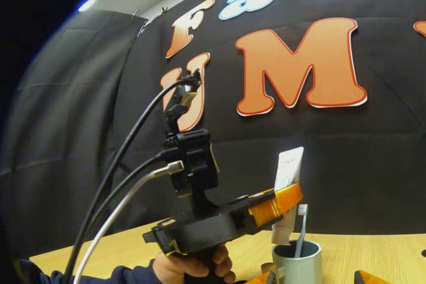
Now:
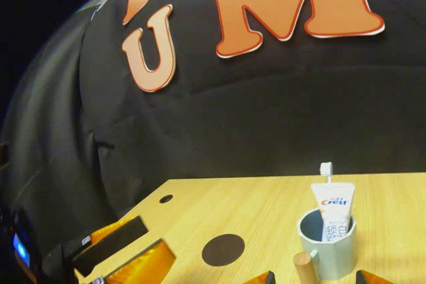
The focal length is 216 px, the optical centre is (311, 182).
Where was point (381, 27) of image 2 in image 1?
[364, 99]
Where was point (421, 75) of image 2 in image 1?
[397, 141]
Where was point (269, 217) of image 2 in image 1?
[251, 256]
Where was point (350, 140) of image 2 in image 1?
[335, 200]
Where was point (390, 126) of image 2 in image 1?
[370, 187]
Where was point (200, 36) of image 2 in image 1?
[227, 90]
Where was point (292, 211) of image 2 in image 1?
hidden
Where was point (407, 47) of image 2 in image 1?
[386, 117]
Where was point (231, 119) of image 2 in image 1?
[238, 170]
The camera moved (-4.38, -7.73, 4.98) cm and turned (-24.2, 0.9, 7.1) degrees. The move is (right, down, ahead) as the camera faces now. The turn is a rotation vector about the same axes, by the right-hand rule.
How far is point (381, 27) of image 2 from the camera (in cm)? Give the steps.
Match in image 1: (364, 99)
Lens distortion: too large to triangulate
Estimated depth ≈ 27.3 cm
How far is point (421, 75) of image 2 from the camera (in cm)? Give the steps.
Match in image 1: (397, 141)
Lens distortion: too large to triangulate
Estimated depth ≈ 32.2 cm
